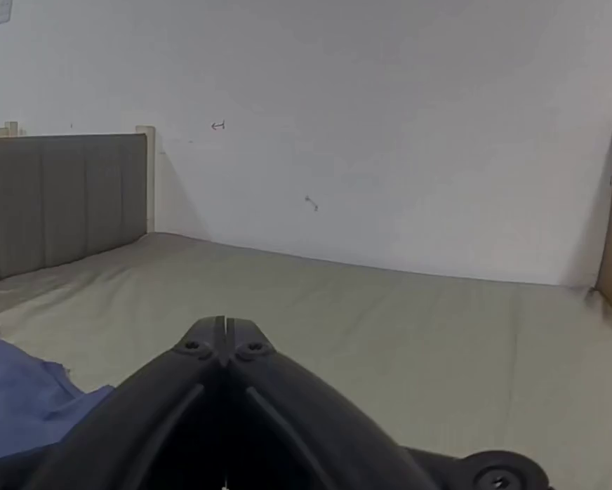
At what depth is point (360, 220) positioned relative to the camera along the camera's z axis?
120.5 cm

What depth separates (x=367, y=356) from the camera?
28.12 inches

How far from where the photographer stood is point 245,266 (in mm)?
1122

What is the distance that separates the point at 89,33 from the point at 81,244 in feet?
3.024

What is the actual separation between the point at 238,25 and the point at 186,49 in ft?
0.691

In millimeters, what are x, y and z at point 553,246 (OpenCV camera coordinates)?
(734, 42, 1067)

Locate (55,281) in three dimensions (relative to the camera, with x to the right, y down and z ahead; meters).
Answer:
(-0.599, 0.114, 0.846)

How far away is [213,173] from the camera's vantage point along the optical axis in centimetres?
129.6

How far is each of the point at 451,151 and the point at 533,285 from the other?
46.0 centimetres

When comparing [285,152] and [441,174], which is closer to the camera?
[441,174]

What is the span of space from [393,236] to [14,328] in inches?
39.33

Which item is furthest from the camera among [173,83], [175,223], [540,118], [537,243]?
[175,223]

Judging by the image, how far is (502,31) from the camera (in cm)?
95.0

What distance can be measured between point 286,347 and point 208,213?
74.3cm

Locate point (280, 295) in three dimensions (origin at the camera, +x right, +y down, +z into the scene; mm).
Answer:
(-58, 120, 953)

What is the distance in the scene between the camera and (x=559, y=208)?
3.404 feet

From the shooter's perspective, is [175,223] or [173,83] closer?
[173,83]

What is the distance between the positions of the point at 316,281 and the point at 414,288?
0.847 ft

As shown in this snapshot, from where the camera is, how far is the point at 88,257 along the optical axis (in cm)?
105.5

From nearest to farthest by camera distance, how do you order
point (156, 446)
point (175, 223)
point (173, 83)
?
point (156, 446) → point (173, 83) → point (175, 223)

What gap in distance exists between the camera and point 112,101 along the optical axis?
132.9cm

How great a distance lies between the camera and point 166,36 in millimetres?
1208

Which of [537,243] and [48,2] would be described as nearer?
[537,243]
